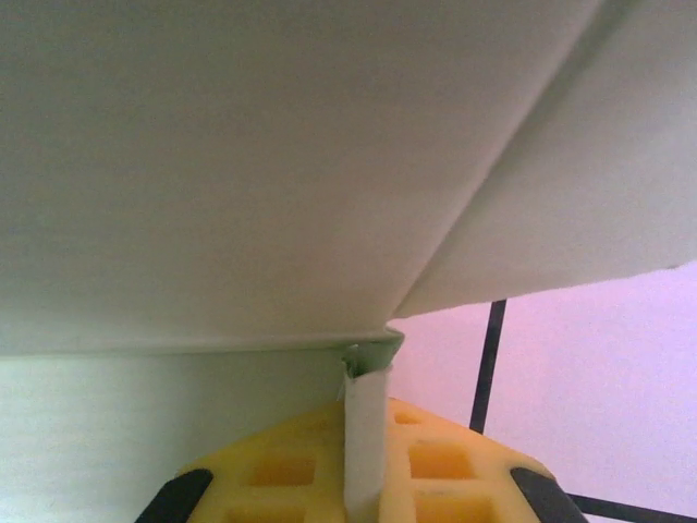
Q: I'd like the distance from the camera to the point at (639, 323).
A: Approx. 11.8 cm
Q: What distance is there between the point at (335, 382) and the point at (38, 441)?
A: Approx. 6.0 cm
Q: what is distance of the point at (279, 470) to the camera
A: Approx. 7.2 cm
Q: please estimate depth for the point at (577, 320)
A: Approx. 11.4 cm
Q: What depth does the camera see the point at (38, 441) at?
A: Approx. 8.3 cm
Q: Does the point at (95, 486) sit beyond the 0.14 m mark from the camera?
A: No
